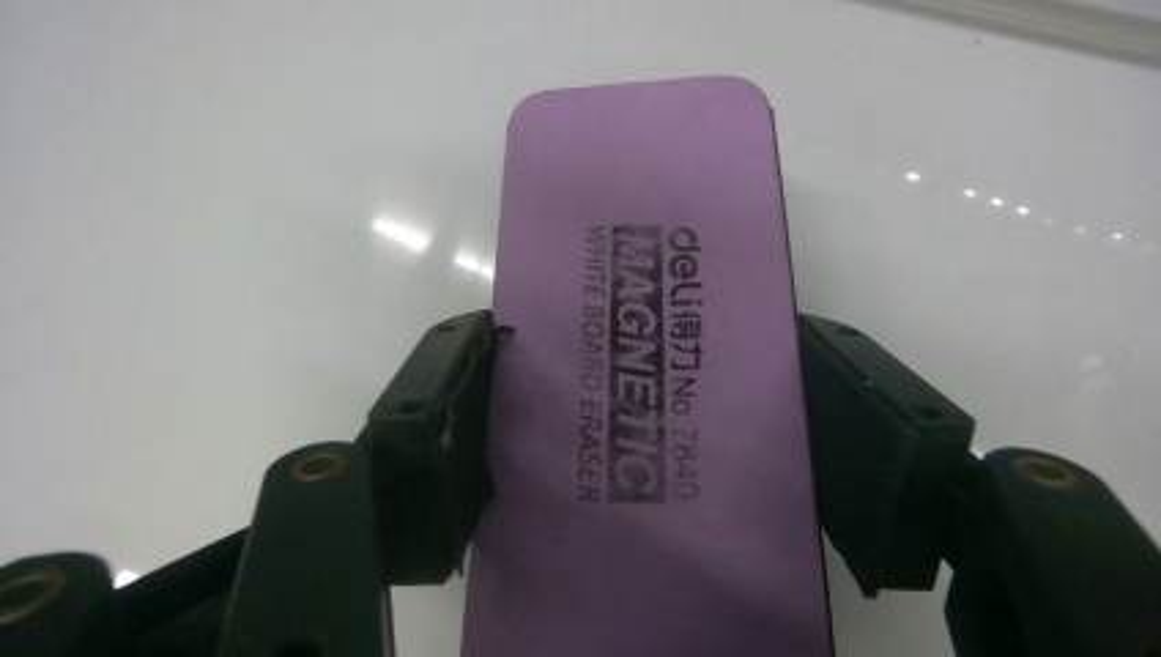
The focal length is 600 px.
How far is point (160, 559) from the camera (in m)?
0.129
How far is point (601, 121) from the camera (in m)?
0.098
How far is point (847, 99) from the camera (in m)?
0.165
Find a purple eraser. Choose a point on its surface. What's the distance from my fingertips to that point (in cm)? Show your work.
Where the fingertips would meet: at (626, 362), depth ≈ 11.2 cm
Purple eraser: at (647, 554), depth ≈ 7.7 cm
Ahead = object depth − fingertip depth = 7.7 − 11.2 = -3.5 cm
Right of the fingertips ≈ 0.0 cm
Down from the fingertips ≈ 2.3 cm
Distance = √(ahead² + right² + down²) = √((-3.5)² + 0.0² + 2.3²) = 4.2 cm
